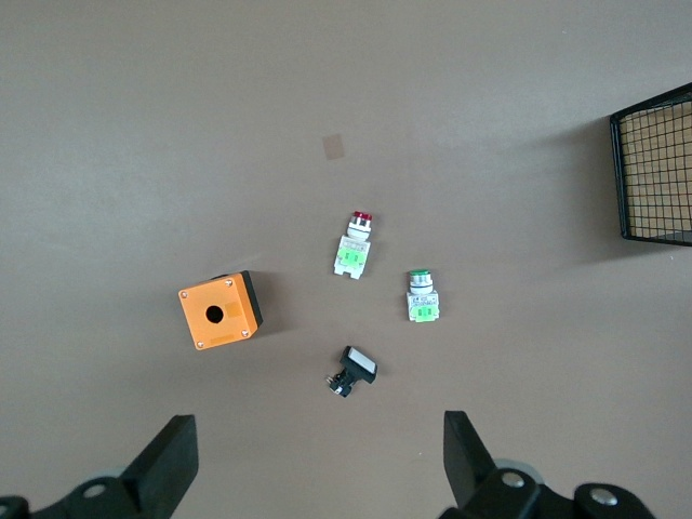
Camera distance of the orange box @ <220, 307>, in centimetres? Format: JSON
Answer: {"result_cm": 51.6}
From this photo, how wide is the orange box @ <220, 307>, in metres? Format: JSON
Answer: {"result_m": 0.085}
